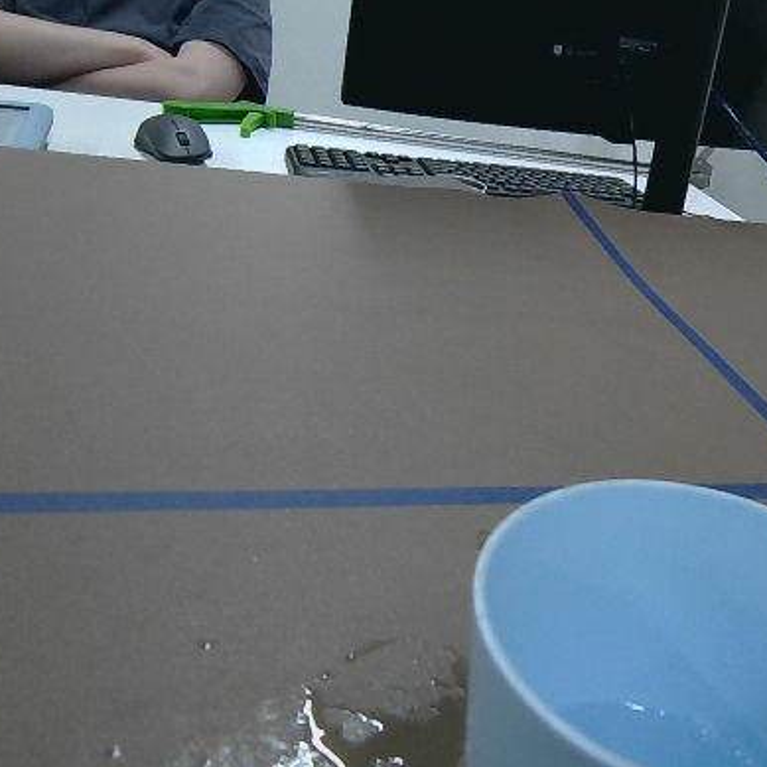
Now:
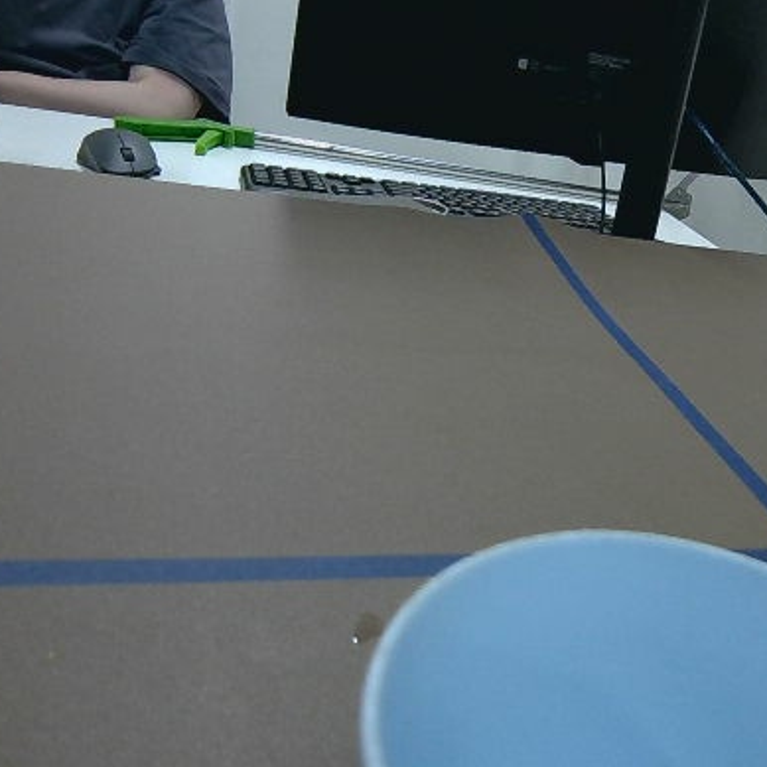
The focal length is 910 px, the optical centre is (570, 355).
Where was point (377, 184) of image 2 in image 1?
[414, 162]
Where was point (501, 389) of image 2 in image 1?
[563, 353]
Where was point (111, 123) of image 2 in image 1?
[162, 108]
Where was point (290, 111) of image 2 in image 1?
[344, 100]
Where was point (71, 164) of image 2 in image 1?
[131, 151]
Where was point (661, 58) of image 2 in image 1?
[688, 43]
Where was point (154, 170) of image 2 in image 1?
[207, 153]
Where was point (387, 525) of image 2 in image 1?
[486, 464]
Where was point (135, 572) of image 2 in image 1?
[299, 500]
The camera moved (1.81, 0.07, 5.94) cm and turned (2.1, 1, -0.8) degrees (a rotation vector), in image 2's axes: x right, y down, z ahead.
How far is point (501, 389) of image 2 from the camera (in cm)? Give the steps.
Match in image 1: (563, 353)
Lens distortion: small
Without the rotation = (563, 353) rotated by (-2.1, -1, 0.8) degrees = (547, 386)
Shift in x = 547 - 501 = 46 px
Pixels from centre = 547 - 570 = -23 px
Depth = (focal length · move right - pixels from centre · move ahead) / shift = (910 · 1.81 - (-23) · 5.94) / 46 = (1647.1 - (-136.62)) / 46 = 1783.72 / 46 = 38.8 cm
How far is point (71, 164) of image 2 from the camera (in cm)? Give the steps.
Match in image 1: (131, 151)
Lens distortion: small
Without the rotation = (131, 151) rotated by (-2.1, -1, 0.8) degrees = (117, 178)
Shift in x = 117 - 71 = 46 px
Pixels from centre = 117 - 570 = -453 px
Depth = (focal length · move right - pixels from centre · move ahead) / shift = (910 · 1.81 - (-453) · 5.94) / 46 = (1647.1 - (-2690.82)) / 46 = 4337.92 / 46 = 94.3 cm
